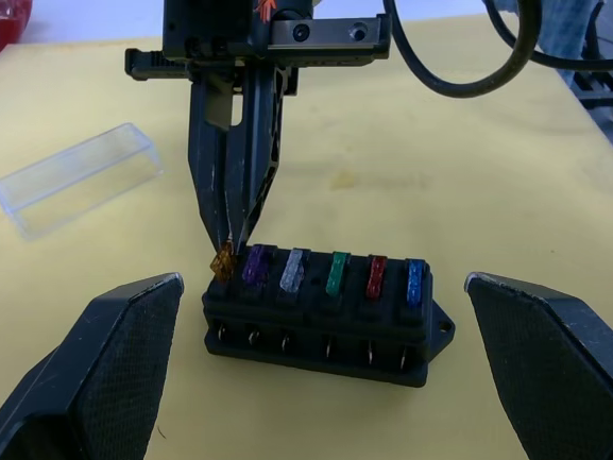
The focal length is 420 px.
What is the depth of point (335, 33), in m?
0.146
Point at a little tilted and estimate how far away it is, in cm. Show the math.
Position in the image: (222, 261)
Edges: (215, 278), (232, 249)
Size in the image = √((232 - 215)² + (278 - 249)²) = 34 px
Actual size ≈ 1.3 cm
Depth = focal length · actual size / size in the image = 420 · 1.3 / 34 = 16.1 cm
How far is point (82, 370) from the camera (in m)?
0.061
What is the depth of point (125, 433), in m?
0.070
